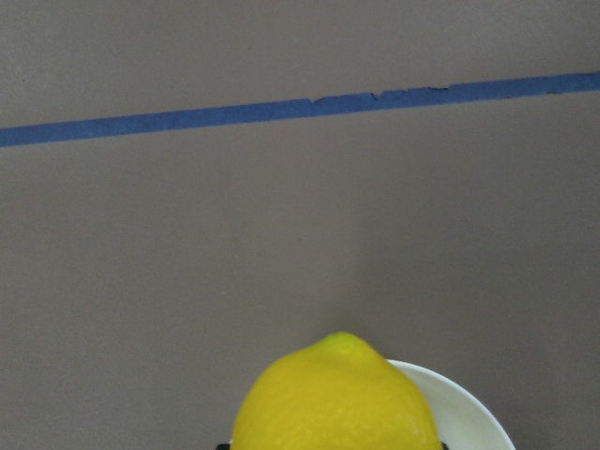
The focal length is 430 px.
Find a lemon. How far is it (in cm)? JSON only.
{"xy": [332, 396], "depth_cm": 14.0}
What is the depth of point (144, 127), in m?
0.22
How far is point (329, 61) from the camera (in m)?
0.22
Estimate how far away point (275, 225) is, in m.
0.22
